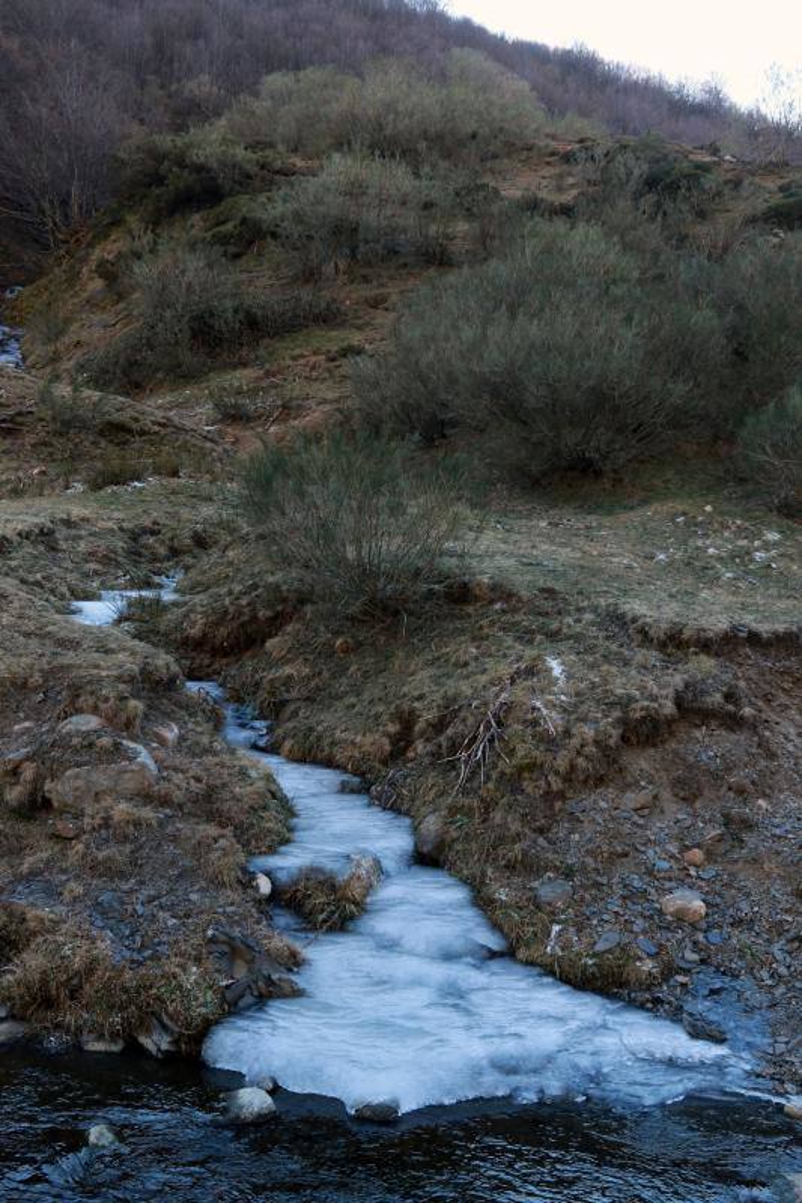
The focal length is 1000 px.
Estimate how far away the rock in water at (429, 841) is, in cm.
473.8
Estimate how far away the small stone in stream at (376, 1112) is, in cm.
312.3
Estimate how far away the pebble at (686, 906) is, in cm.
409.0
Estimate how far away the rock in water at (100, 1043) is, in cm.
337.7
